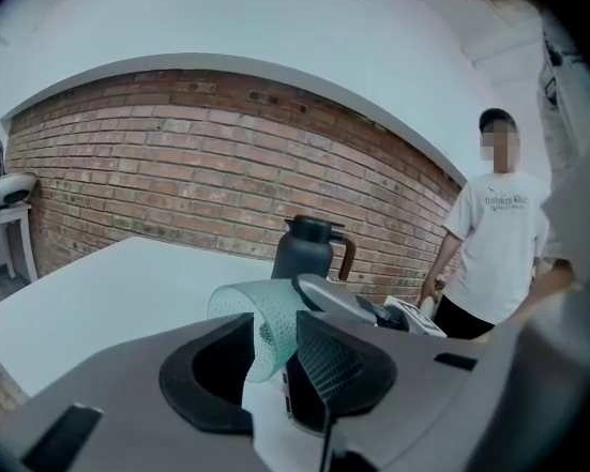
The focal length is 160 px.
Of the spot at pixel [229, 112] and the spot at pixel [406, 280], the lower depth value goes to the spot at pixel [229, 112].
The spot at pixel [161, 208] lies at a distance from the spot at pixel [406, 280] of about 1305 mm.
From where the picture was taken, the spot at pixel [366, 105] is about 485 mm away.
